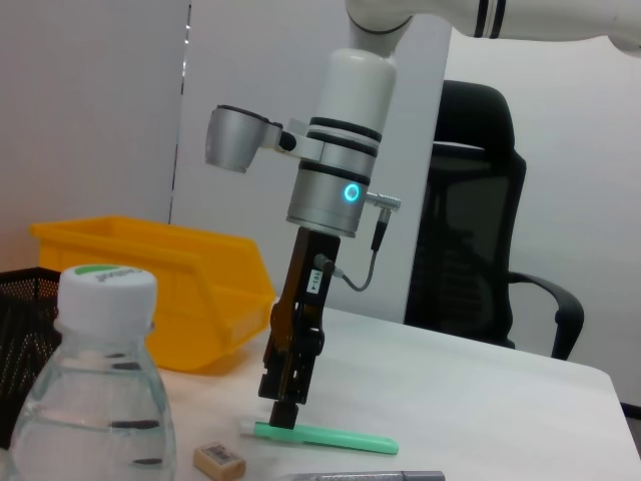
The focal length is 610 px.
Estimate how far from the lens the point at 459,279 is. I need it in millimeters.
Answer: 1876 mm
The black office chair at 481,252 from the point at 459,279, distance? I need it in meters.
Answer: 0.106 m
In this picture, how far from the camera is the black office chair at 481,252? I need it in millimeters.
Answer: 1866 mm
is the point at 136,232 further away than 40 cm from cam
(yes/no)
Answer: yes
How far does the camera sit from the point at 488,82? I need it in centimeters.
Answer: 243.5 cm
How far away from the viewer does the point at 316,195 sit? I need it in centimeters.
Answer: 44.3 cm
